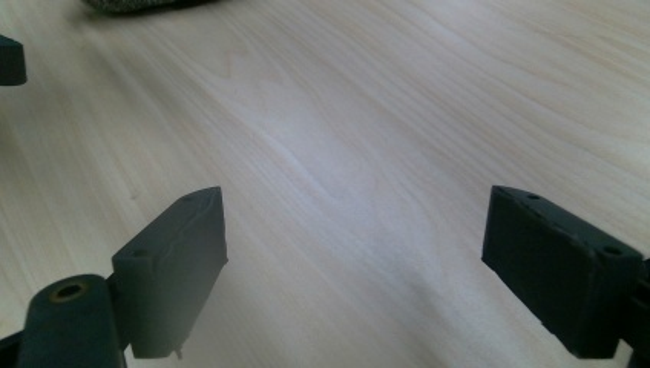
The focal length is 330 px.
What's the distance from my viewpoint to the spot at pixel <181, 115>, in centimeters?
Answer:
20.8cm.
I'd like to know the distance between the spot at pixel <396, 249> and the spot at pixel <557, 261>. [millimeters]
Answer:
90mm.
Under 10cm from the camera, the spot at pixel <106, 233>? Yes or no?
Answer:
No.
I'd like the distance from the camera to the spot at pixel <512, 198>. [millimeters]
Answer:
83mm.
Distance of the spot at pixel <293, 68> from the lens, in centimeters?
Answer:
21.7cm.
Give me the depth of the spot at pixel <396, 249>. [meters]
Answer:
0.157m.
